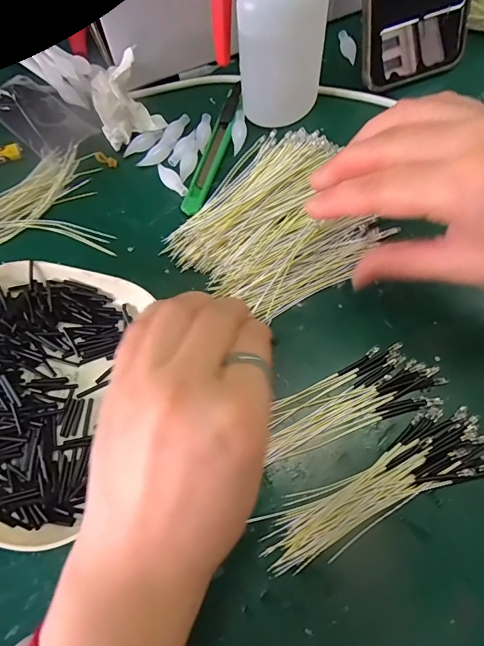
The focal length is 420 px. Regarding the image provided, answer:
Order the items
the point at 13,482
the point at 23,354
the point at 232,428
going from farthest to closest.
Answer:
the point at 23,354
the point at 13,482
the point at 232,428

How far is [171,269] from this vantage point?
266 mm

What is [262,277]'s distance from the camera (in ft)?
0.822

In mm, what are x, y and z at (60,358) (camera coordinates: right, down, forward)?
(-105, 20, 244)

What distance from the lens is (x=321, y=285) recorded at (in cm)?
25.1

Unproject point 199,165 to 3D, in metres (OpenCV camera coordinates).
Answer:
(-0.029, -0.109, 0.292)

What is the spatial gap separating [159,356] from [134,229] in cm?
15.5

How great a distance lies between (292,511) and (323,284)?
126mm

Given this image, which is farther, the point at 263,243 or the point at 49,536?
the point at 263,243

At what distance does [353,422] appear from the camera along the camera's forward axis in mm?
223

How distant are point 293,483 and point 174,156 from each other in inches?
8.85

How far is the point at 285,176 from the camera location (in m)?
0.268

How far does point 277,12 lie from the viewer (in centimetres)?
23.9

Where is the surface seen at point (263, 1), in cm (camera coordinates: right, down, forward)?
(1.2, -17.8, 23.4)

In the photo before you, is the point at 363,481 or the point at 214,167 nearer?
the point at 363,481

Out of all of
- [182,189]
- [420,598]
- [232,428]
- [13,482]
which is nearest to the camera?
[232,428]

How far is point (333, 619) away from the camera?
0.191 metres

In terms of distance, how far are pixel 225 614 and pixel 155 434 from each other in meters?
0.114

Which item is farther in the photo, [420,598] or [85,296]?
[85,296]

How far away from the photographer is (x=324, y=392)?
0.231 m

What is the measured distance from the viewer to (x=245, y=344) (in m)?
0.161

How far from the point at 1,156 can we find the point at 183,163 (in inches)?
5.18

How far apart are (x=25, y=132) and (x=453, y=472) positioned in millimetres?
350
